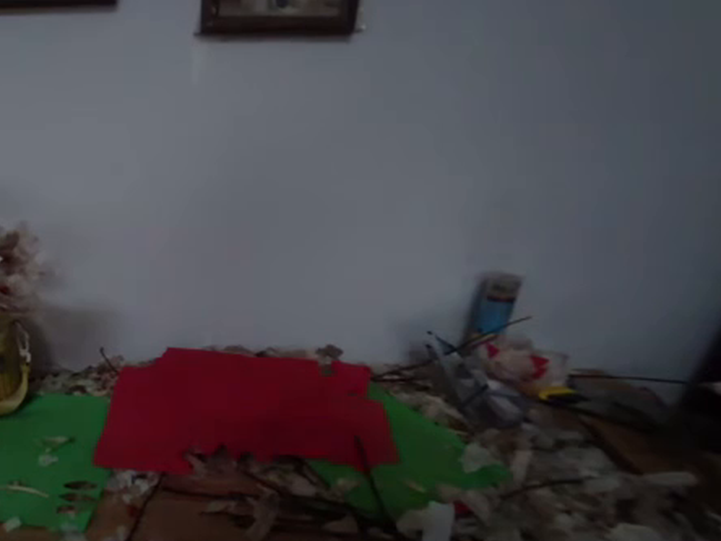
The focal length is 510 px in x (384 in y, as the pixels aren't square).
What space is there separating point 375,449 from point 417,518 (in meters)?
0.101

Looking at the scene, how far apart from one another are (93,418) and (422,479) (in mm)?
339

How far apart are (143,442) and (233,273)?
0.285 m

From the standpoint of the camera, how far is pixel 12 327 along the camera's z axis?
1.620ft

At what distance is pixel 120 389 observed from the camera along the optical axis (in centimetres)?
51.1

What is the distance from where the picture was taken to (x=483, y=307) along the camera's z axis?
2.448ft

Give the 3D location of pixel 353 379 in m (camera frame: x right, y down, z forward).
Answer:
(-0.012, 0.173, 0.641)

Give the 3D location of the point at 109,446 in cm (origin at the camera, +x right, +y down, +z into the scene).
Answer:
(-23.8, 23.9, 45.0)

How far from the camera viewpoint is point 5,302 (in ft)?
1.286

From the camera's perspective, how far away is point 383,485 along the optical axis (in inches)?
19.52

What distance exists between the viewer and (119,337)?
0.610m

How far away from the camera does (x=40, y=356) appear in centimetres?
56.9

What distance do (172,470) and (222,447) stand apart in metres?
0.058

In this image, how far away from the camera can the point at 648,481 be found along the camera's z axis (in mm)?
585

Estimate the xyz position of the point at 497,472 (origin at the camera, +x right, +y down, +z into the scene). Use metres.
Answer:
(0.116, 0.255, 0.558)

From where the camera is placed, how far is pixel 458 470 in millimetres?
544
